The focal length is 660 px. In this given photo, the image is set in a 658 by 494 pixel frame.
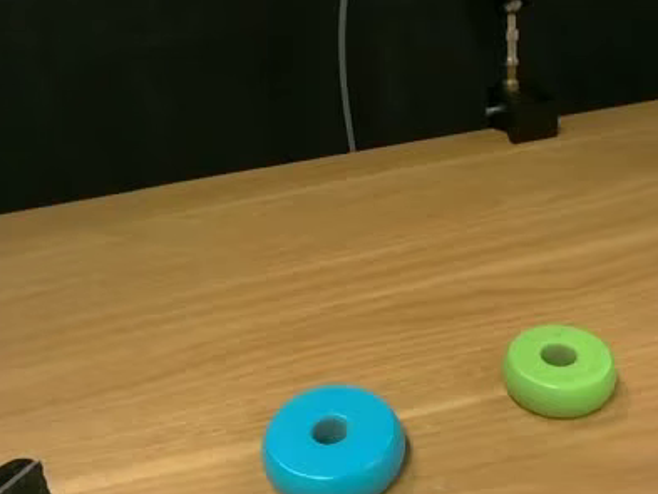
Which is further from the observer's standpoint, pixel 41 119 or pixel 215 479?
pixel 41 119

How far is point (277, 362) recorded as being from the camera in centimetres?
36.1

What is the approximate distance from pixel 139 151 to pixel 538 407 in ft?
1.693

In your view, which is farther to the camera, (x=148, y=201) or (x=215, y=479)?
(x=148, y=201)

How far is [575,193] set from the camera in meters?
0.492

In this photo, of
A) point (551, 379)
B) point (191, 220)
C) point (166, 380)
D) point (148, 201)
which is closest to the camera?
point (551, 379)

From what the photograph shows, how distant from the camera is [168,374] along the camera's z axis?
1.198ft

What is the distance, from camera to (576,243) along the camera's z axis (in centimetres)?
42.9

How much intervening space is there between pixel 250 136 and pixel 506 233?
335 millimetres

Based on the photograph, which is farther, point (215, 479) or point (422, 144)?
point (422, 144)

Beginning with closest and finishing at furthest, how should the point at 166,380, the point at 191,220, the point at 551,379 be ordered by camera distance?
the point at 551,379
the point at 166,380
the point at 191,220

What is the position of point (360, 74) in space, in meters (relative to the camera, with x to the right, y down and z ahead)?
(0.033, -0.178, 0.679)

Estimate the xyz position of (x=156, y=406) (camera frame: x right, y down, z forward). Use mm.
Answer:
(-90, 83, 342)

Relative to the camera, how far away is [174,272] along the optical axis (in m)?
0.464

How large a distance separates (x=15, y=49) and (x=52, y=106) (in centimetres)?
6.0

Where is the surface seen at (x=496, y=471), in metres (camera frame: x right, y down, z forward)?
(0.072, 0.096, 0.276)

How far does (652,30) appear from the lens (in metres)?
0.715

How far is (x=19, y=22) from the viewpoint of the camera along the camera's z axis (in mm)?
613

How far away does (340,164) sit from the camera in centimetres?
59.6

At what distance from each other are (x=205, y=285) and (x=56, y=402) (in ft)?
0.402

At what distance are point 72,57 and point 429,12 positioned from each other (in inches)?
13.80

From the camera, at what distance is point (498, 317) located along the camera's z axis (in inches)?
14.58

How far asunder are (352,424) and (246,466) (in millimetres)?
55
